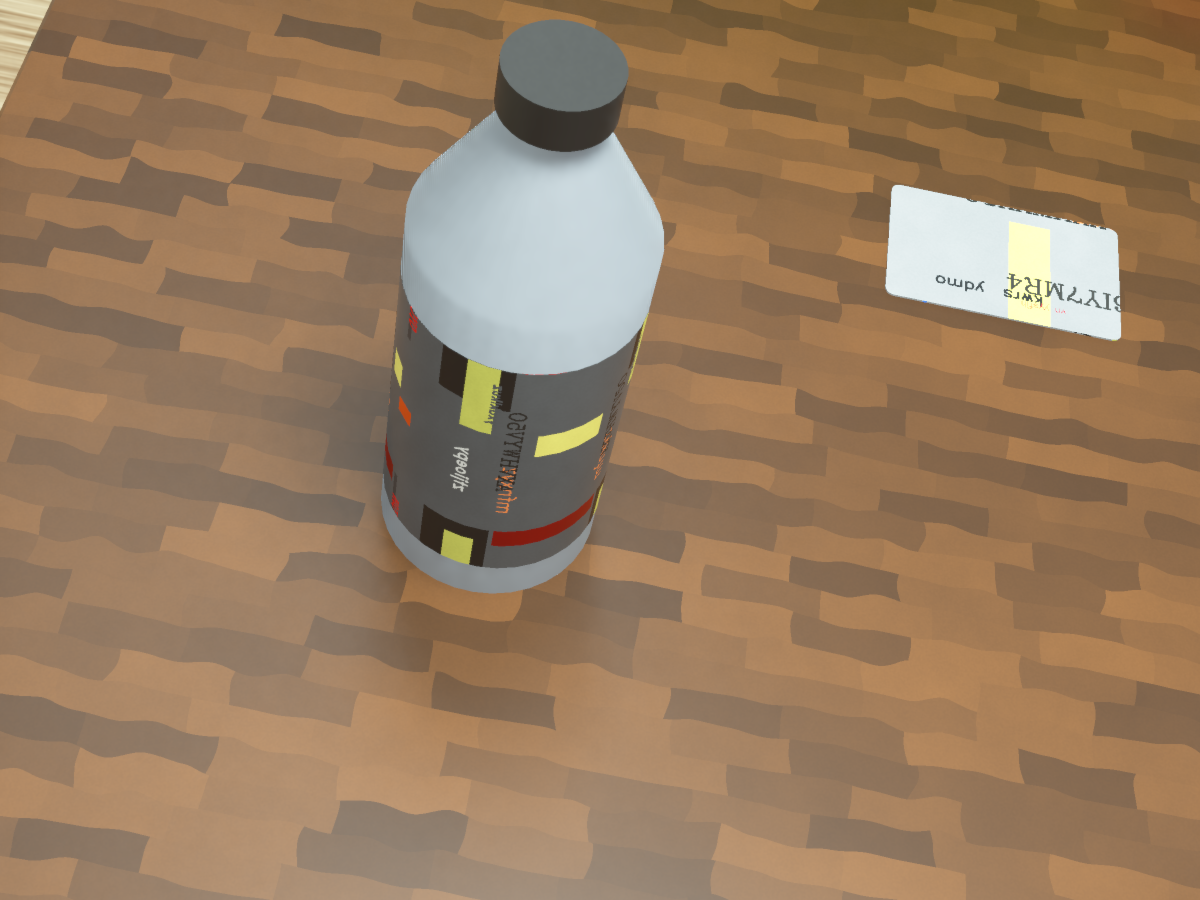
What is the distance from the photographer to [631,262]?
0.450m

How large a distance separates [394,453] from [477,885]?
0.406ft

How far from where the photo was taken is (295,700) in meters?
0.520

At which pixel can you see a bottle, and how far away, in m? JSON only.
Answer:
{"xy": [519, 320], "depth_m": 0.444}

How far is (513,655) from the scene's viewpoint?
53.8 centimetres

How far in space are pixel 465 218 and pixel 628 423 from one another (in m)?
0.166

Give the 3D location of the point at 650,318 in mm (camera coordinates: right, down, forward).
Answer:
(17, -45, 620)

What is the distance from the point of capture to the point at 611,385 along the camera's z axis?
1.579 feet

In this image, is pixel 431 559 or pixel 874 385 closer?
pixel 431 559

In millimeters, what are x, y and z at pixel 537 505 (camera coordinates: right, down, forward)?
(-18, 16, 512)

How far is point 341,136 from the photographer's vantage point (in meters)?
0.647

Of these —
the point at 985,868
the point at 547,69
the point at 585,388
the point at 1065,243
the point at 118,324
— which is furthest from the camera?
the point at 1065,243

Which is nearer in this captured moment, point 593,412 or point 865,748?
point 593,412

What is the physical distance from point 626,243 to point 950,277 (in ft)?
0.773

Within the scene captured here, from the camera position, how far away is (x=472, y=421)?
0.480m

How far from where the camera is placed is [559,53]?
420mm

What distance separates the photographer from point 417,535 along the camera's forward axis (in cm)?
53.7

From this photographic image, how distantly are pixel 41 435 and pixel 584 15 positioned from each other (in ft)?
0.896
